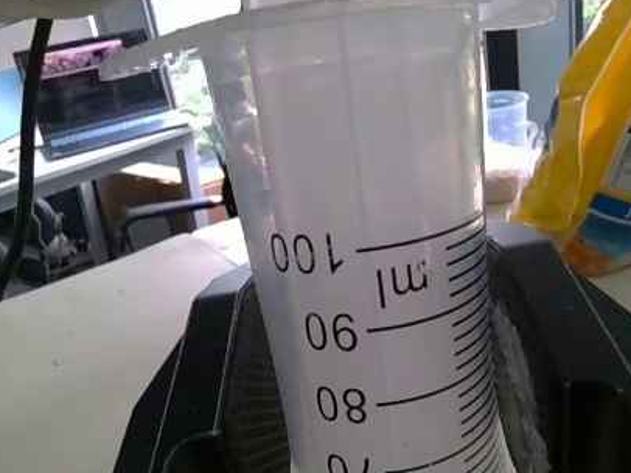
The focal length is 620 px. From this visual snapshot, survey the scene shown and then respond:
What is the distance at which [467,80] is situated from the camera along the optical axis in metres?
0.07

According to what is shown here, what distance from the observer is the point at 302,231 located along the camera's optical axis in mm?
72

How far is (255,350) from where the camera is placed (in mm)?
77

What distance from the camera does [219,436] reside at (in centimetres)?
6.1

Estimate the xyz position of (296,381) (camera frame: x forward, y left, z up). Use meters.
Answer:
(0.078, 0.002, -0.019)

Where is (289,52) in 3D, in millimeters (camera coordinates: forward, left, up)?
(68, 3, 20)

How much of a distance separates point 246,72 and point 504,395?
0.177ft

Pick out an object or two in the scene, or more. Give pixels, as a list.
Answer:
- laptop (100, 92)

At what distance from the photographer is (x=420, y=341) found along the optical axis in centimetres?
7.4

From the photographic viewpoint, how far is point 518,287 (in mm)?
72

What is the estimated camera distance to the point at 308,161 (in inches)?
2.75

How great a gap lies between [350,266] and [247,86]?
0.02 meters

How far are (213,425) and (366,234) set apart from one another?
0.03 meters

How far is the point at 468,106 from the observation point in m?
0.07

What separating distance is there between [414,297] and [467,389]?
0.02 metres
